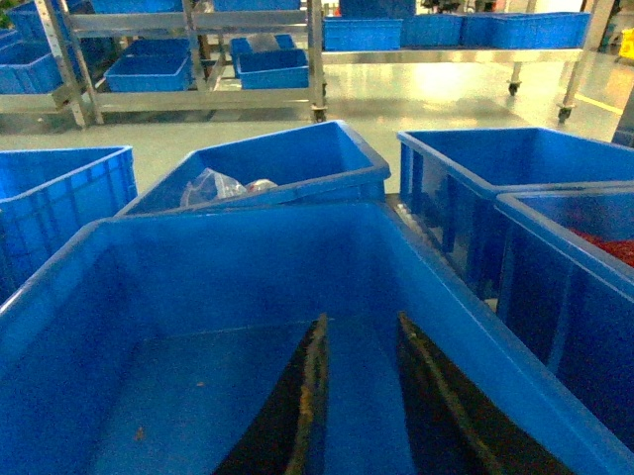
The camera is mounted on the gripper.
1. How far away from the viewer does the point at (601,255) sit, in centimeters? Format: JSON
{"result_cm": 31}
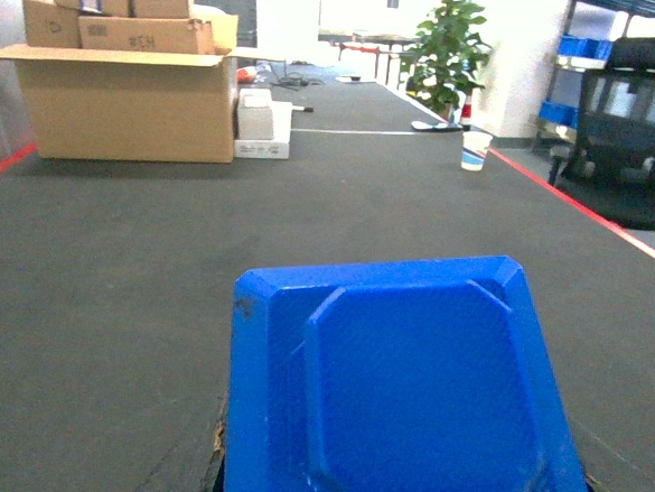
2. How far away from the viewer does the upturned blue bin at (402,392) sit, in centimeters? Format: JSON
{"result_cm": 6}
